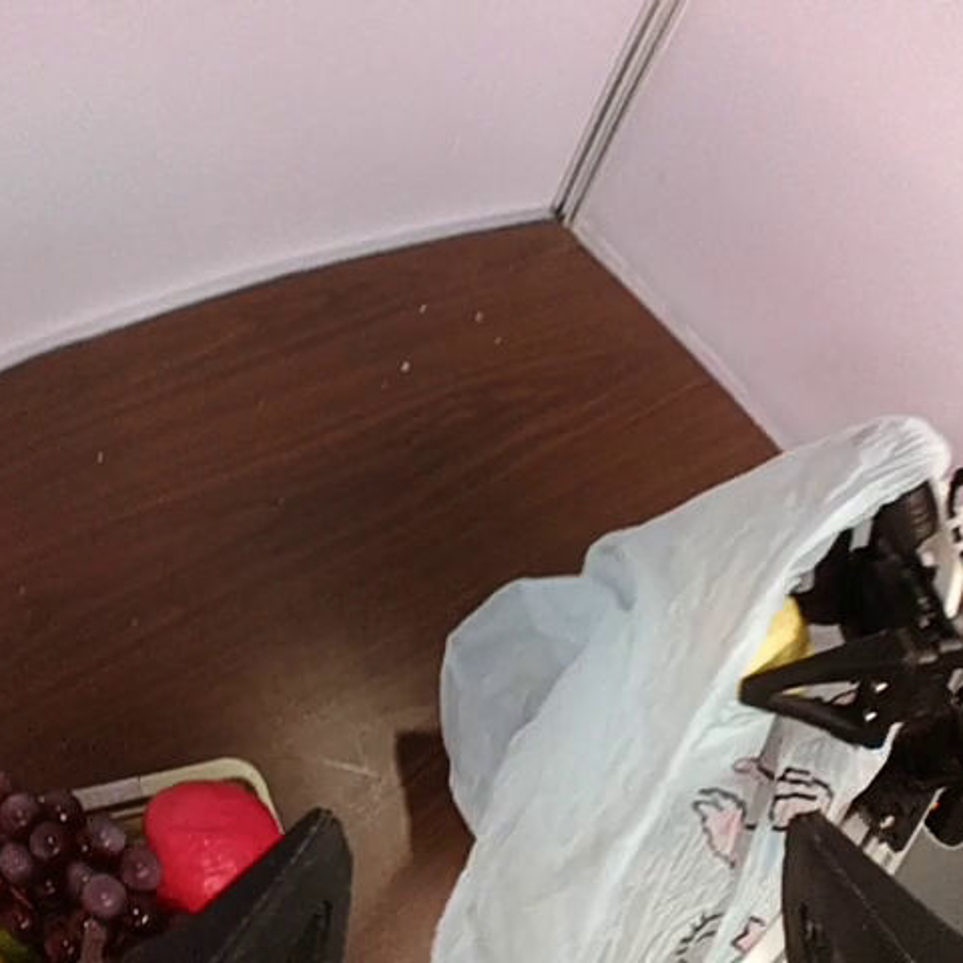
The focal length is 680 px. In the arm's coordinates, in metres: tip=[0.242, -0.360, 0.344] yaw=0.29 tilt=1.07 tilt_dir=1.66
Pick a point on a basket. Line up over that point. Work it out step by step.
Basket: pixel (125, 797)
Spot straight below the gripper: (372, 888)
Error right in the image ~ -0.140 m
Error up in the image ~ 0.021 m
Image right, in the arm's axes = (cos(yaw), sin(yaw)) = (cos(0.29), sin(0.29)) = (0.958, 0.286)
Image up, in the arm's axes = (-sin(yaw), cos(yaw)) = (-0.286, 0.958)
Move = error right * image right + error up * image up = -0.140 * (0.958, 0.286) + 0.021 * (-0.286, 0.958) = (-0.140, -0.020) m
Goal = tip + move = (0.242, -0.360) + (-0.140, -0.020) = (0.102, -0.380) m
Length of the move = sqrt((-0.140)**2 + (-0.020)**2) = 0.141 m
Lined up to begin with (within 0.02 m)? 0.141 >= 0.02, so no
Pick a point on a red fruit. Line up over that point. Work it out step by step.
Red fruit: pixel (209, 831)
Spot straight below the gripper: (372, 888)
Error right in the image ~ -0.086 m
Error up in the image ~ 0.011 m
Image right, in the arm's axes = (cos(yaw), sin(yaw)) = (cos(0.29), sin(0.29)) = (0.958, 0.286)
Image up, in the arm's axes = (-sin(yaw), cos(yaw)) = (-0.286, 0.958)
Move = error right * image right + error up * image up = -0.086 * (0.958, 0.286) + 0.011 * (-0.286, 0.958) = (-0.086, -0.014) m
Goal = tip + move = (0.242, -0.360) + (-0.086, -0.014) = (0.156, -0.374) m
Length of the move = sqrt((-0.086)**2 + (-0.014)**2) = 0.087 m
Lined up to begin with (within 0.02 m)? 0.087 >= 0.02, so no
